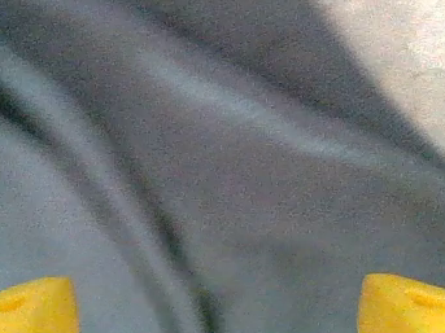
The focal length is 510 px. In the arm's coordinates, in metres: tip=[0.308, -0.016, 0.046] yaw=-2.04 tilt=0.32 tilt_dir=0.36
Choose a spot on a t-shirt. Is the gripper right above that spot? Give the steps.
T-shirt: pixel (58, 123)
Spot straight below the gripper: (249, 215)
Gap right in the picture: about -0.050 m
Gap up in the picture: about 0.022 m
Picture right, in the arm's axes = (cos(yaw), sin(yaw)) = (cos(-2.04), sin(-2.04)) = (-0.452, -0.892)
Picture up, in the arm's axes = (-sin(yaw), cos(yaw)) = (0.892, -0.452)
Move = gap right * picture right + gap up * picture up = -0.050 * (-0.452, -0.892) + 0.022 * (0.892, -0.452) = (0.042, 0.035) m
Goal = tip + move = (0.308, -0.016) + (0.042, 0.035) = (0.350, 0.019) m
Distance to move = sqrt(0.042^2 + 0.035^2) = 0.055 m
Lined up (within 0.02 m)? 0.055 >= 0.02, so no
